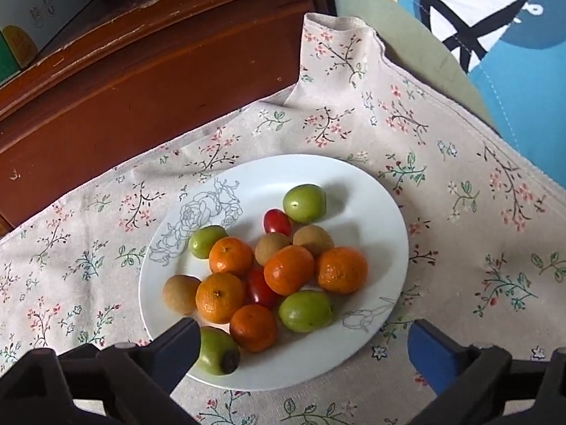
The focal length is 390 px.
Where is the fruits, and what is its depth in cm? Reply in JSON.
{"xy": [273, 274], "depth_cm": 24.6}
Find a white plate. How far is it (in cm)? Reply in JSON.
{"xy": [361, 206], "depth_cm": 29.6}
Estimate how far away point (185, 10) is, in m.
0.293
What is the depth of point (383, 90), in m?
0.294
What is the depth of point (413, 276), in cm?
26.0
